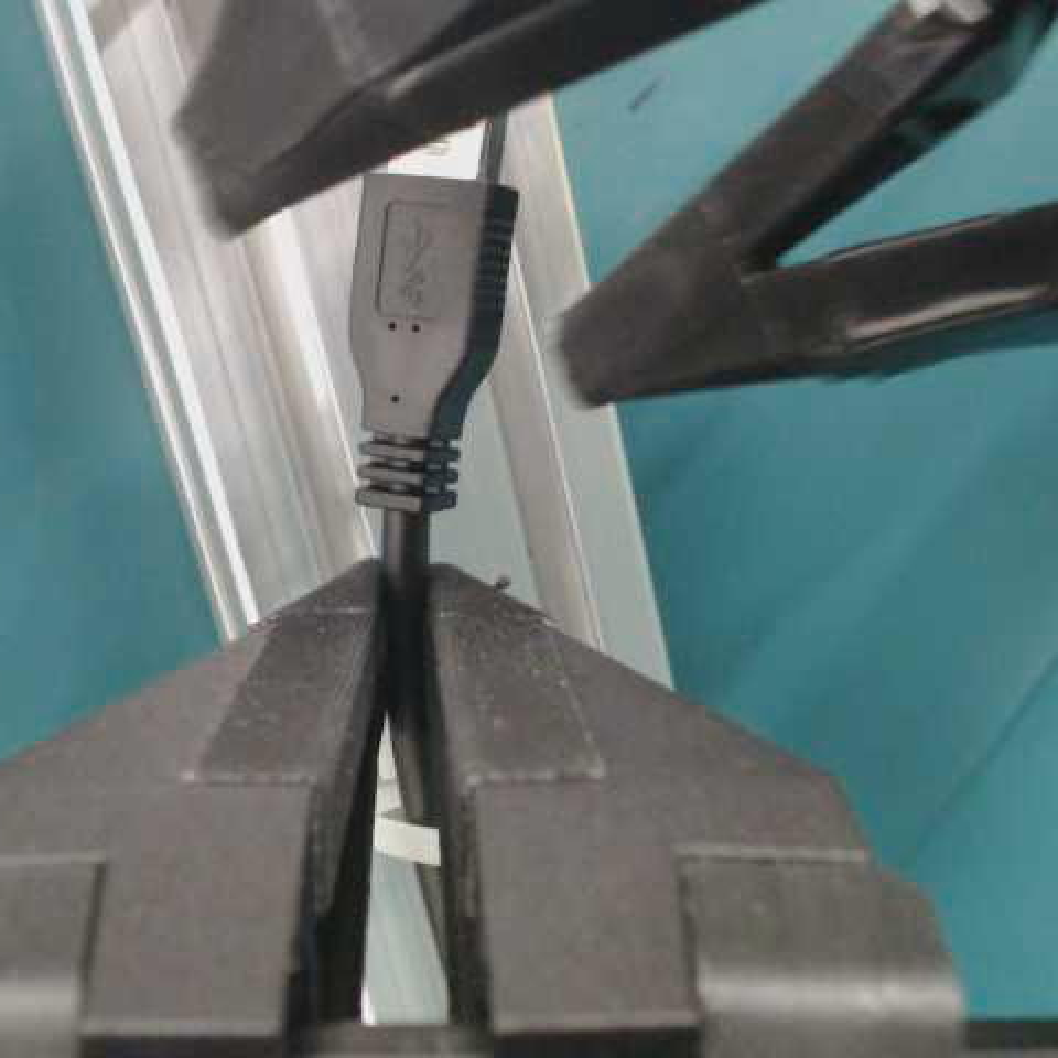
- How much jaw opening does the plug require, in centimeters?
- Approximately 1.5 cm.
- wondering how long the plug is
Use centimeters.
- It comes to about 3.5 cm.
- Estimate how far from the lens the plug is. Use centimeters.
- Approximately 14.8 cm.
